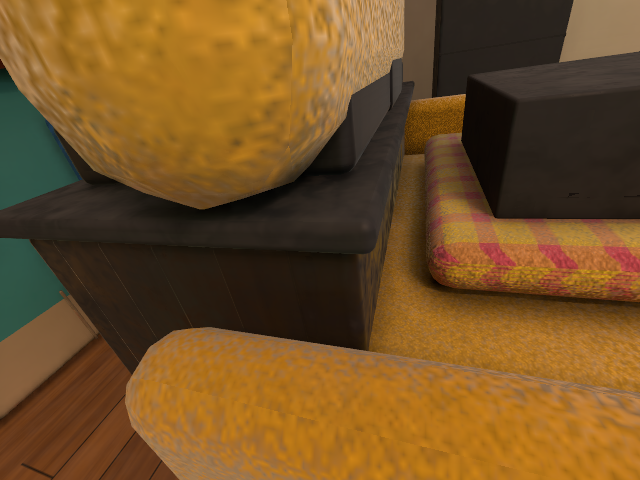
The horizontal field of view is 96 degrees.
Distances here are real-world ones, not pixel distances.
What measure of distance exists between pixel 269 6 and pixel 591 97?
322mm

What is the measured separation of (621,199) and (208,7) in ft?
1.402

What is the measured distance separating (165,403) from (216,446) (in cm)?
3.5

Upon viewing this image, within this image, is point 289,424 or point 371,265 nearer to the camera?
point 289,424

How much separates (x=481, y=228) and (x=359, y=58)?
9.46 inches

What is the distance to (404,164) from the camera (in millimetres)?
848

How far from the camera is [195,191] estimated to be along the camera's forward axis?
0.634 feet

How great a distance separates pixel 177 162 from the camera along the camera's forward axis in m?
0.163

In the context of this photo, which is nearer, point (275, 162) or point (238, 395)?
point (238, 395)

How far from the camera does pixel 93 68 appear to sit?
5.10 inches

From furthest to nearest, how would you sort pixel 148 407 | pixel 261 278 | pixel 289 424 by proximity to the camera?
pixel 261 278 → pixel 148 407 → pixel 289 424

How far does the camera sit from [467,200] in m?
0.420

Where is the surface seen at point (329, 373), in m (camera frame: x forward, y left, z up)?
(0.137, -0.005, -0.063)

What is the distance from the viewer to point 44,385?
90.7 centimetres

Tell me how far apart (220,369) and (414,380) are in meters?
0.096

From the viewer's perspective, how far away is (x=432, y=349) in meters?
0.310

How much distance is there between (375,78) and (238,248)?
28.8 centimetres

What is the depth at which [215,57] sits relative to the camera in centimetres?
13.3

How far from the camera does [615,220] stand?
326 millimetres

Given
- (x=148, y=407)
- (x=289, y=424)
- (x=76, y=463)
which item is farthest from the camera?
(x=76, y=463)

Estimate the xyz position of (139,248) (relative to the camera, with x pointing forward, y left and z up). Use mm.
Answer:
(314, 197, -9)

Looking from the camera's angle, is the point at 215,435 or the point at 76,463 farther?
the point at 76,463

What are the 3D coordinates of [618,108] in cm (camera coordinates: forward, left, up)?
(27.7, -28.7, 12.6)
